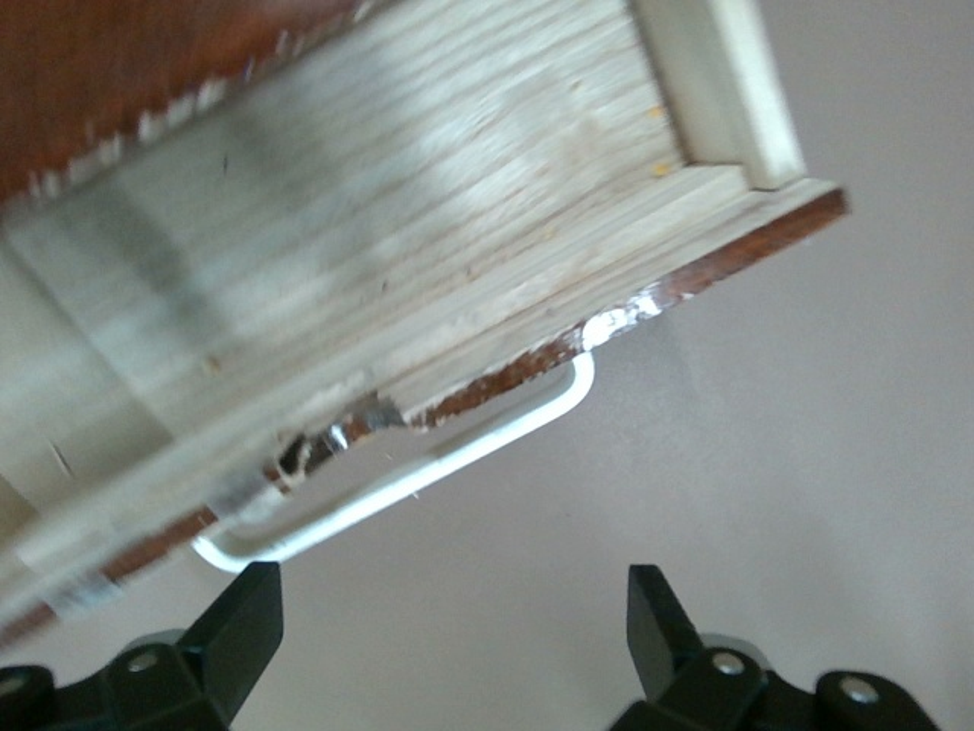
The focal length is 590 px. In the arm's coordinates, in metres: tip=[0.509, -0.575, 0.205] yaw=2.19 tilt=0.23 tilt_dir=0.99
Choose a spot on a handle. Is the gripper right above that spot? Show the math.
Handle: pixel (410, 465)
Going straight down, the gripper lands at: (448, 440)
Error right in the picture ≈ -0.015 m
Error up in the picture ≈ 0.007 m, after correcting for the viewing angle (in raw pixels, the point is below the landing spot)
Picture right, in the arm's axes = (cos(yaw), sin(yaw)) = (cos(2.19), sin(2.19)) = (-0.580, 0.814)
Picture up, in the arm's axes = (-sin(yaw), cos(yaw)) = (-0.814, -0.580)
Move = error right × picture right + error up × picture up = -0.015 × (-0.580, 0.814) + 0.007 × (-0.814, -0.580) = (0.003, -0.016) m
New position = tip + move = (0.509, -0.575) + (0.003, -0.016) = (0.512, -0.591) m
Distance to move = √(0.003² + (-0.016)²) = 0.016 m
Lined up (within 0.02 m)? 0.016 < 0.02, so yes
